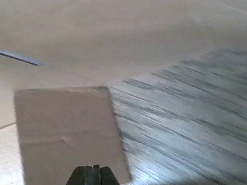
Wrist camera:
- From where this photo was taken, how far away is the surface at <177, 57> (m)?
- approx. 0.148 m
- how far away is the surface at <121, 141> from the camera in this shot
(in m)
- approx. 0.159 m
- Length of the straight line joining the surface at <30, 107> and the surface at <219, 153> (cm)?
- approx. 9.3 cm
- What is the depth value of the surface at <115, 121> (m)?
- approx. 0.163 m
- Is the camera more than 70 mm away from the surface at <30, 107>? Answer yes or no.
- yes
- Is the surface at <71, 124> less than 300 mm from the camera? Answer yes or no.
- yes
